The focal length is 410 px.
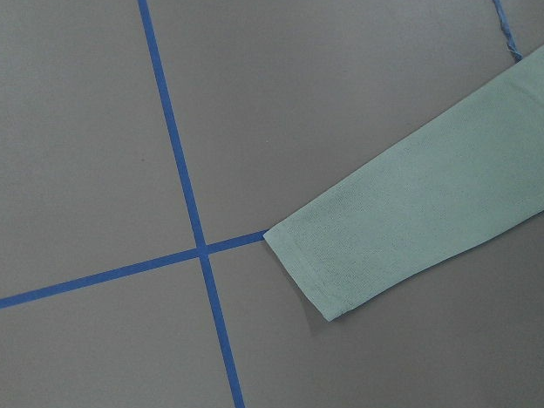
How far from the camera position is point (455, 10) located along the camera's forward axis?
47.4 cm

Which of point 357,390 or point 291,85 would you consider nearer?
point 357,390

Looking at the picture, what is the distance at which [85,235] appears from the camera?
43.6 cm

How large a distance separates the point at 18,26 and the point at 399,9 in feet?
1.439

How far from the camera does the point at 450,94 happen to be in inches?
18.16

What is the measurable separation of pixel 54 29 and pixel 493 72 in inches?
19.85

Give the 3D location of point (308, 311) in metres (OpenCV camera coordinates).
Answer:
(0.038, 0.115, 0.431)

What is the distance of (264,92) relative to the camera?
1.503 feet

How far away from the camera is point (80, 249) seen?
43.4 centimetres

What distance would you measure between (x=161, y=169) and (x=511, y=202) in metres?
0.387

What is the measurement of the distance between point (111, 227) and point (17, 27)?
256 millimetres

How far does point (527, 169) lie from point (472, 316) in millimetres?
174

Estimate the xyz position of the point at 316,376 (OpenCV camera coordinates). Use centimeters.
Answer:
(4.6, 18.0, 42.2)

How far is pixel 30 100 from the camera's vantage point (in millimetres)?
452

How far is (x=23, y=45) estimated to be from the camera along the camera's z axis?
46.0 cm

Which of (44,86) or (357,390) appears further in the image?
(44,86)

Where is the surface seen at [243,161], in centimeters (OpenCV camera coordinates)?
(-3.1, -4.7, 44.9)

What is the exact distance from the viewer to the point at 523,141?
45.5cm

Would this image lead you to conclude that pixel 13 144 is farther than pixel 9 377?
Yes

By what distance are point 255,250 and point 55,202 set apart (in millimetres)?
224

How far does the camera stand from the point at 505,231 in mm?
443
